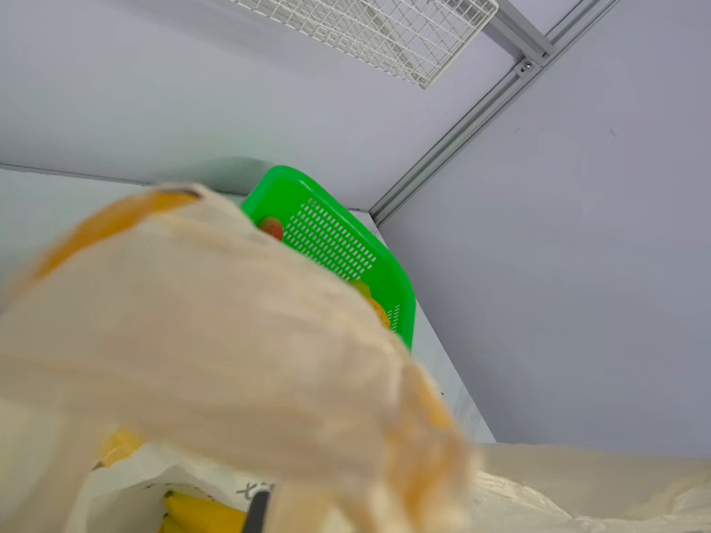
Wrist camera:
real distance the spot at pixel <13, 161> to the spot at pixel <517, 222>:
75.6 centimetres
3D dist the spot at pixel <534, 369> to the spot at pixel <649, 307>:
18.9 centimetres
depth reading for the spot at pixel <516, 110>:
84.9 centimetres
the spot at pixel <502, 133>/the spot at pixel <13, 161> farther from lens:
the spot at pixel <502, 133>
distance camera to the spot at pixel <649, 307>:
75.0 centimetres
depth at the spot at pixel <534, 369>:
84.4 centimetres
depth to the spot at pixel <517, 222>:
85.4 centimetres
